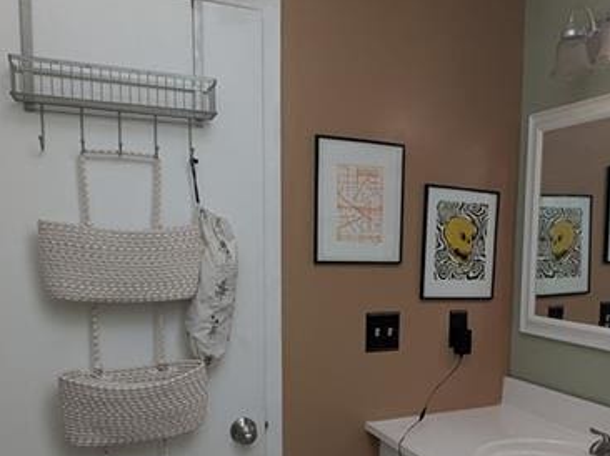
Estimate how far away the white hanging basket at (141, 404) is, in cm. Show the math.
Edge pixels: (57, 413), (208, 399)
Real size: about 37.1 cm
Size in pixels = sqrt((208 - 57)^2 + (413 - 399)^2) = 152 px
Focal length: about 590 px
Depth = focal length * real size / size in pixels = 590 * 37.1 / 152 = 144.0 cm
